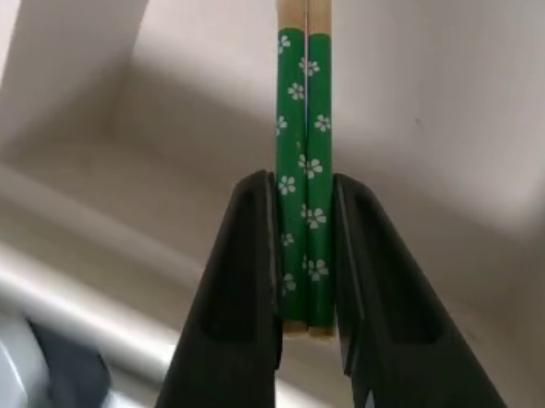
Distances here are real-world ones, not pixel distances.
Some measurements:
Measure how far the point at (208, 128) and the point at (472, 143) are from each other. A rough figure will do. Spell it out. nineteen centimetres
How far off is the point at (427, 174) from whoever took this picture? A rough figure will do. Spell it out. thirty-six centimetres
Find the depth of the point at (323, 36). A rough figure will do. Spell it out. fourteen centimetres
Depth reading at the point at (482, 66)? A rough figure will do. Spell it out. thirty-three centimetres
camera to the point at (472, 143) distance pls
A rough figure will do. Spell it out. thirty-five centimetres
Under 20 centimetres from the camera, the point at (211, 57)? nope
What distance is the point at (208, 128) from the camera at? A rough figure will do. Spell it out. thirty-seven centimetres
Estimate depth: the point at (247, 111). A rough figure will do. Spell it out. thirty-six centimetres
